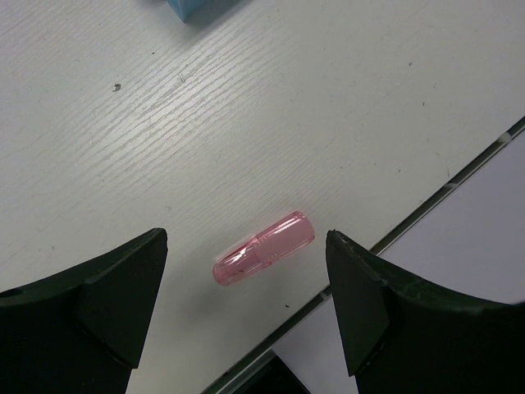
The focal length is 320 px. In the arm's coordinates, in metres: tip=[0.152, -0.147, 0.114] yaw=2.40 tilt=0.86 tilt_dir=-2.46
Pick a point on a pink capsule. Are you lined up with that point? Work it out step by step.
Pink capsule: at (292, 233)
Going straight down, the gripper lands at: (227, 216)
Error right in the image ≈ 0.050 m
Error up in the image ≈ -0.013 m
Image right, in the arm's axes = (cos(yaw), sin(yaw)) = (cos(2.40), sin(2.40)) = (-0.737, 0.675)
Image up, in the arm's axes = (-sin(yaw), cos(yaw)) = (-0.675, -0.737)
Move = error right × image right + error up × image up = 0.050 × (-0.737, 0.675) + (-0.013) × (-0.675, -0.737) = (-0.028, 0.043) m
New position = tip + move = (0.152, -0.147) + (-0.028, 0.043) = (0.124, -0.104) m
Length of the move = √((-0.028)² + 0.043²) = 0.051 m
Lined up (within 0.02 m)? 0.051 ≥ 0.02, so no
